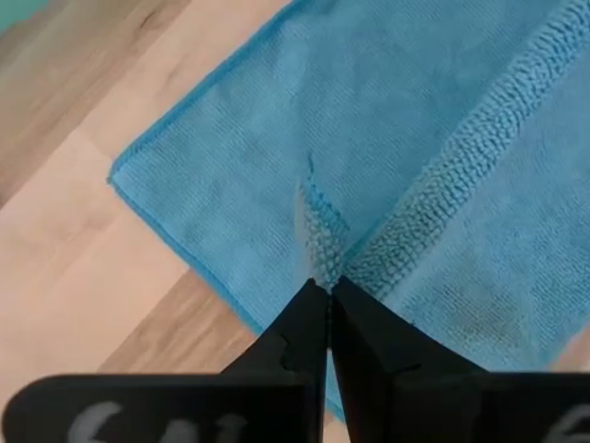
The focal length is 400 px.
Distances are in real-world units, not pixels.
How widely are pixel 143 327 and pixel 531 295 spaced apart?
0.179 meters

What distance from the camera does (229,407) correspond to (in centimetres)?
3.5

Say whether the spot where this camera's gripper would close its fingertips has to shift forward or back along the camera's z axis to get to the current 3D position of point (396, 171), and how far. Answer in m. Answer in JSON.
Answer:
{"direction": "forward", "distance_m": 0.069}

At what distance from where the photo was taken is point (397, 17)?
183 mm

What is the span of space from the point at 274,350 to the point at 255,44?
159mm

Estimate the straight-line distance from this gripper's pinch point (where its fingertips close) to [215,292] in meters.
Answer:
0.094

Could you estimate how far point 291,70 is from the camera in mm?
183

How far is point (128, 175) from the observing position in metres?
0.188

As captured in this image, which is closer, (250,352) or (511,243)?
(250,352)

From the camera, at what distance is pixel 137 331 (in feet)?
0.626

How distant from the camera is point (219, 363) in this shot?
0.191 meters

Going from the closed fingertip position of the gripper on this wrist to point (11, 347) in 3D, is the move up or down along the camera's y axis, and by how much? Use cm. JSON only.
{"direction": "down", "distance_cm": 4.2}

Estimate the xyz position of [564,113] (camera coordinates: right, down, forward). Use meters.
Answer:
(0.116, -0.046, 0.173)

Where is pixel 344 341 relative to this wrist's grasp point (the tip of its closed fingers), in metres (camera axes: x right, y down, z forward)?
(0.002, 0.005, -0.027)

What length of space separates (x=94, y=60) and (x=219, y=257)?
0.372 ft

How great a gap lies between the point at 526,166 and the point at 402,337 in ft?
0.455

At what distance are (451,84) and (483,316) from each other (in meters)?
0.104

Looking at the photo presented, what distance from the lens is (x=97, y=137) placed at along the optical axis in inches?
7.50

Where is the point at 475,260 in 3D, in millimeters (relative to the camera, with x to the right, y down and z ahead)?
(77, 17, 172)

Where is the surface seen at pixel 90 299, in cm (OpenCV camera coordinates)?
(-10.0, 3.8, 19.1)

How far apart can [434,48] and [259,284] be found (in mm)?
133

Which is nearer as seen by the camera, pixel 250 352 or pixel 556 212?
pixel 250 352

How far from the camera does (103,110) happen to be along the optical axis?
19.0cm

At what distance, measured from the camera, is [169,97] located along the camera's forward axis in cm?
19.0
